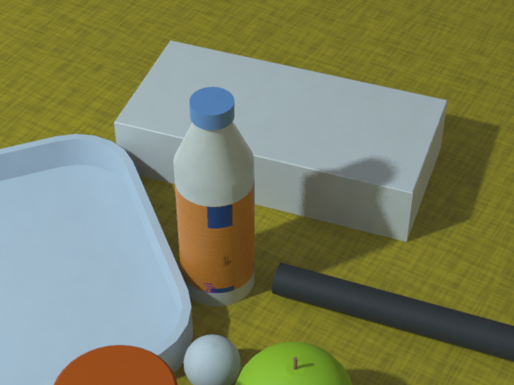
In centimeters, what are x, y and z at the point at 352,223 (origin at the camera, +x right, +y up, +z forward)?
(7.6, -2.5, 92.5)

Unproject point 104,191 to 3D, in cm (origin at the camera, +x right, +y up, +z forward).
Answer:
(-12.6, 0.1, 95.6)

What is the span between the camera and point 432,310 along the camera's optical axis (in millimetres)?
834

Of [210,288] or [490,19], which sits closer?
[210,288]

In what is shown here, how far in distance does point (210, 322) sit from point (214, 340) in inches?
2.49

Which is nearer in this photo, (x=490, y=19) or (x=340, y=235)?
(x=340, y=235)

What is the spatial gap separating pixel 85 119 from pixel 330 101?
0.736 feet

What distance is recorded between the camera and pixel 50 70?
107.9cm

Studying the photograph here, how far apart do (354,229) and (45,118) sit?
30.1 cm

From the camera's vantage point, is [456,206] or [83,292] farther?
[456,206]

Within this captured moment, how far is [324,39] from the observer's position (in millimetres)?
1113

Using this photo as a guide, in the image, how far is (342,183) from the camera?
2.949 feet

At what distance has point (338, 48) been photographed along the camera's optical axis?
1.103m

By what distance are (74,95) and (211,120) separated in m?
0.325

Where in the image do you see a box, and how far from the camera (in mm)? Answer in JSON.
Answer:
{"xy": [296, 135], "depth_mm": 928}

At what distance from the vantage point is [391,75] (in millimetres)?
1073

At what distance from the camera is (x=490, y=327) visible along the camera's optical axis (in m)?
0.823

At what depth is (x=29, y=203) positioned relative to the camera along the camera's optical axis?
946 millimetres
